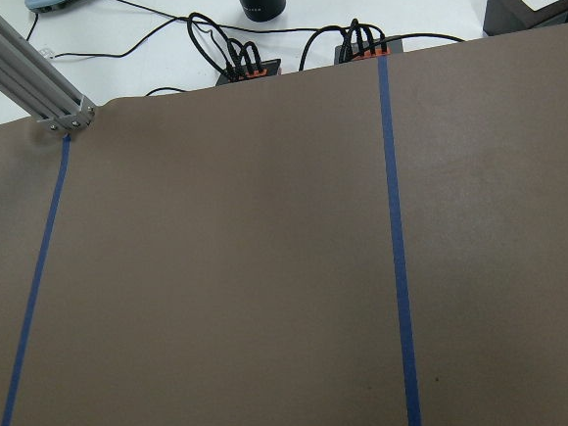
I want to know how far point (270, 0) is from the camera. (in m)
Its depth is about 0.696 m.
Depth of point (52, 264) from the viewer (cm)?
51.5 cm from the camera.
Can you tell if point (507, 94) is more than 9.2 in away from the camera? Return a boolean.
True
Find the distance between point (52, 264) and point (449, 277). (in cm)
They're about 42.3 cm apart.
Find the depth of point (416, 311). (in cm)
It's 38.9 cm away.
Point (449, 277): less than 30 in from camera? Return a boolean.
True
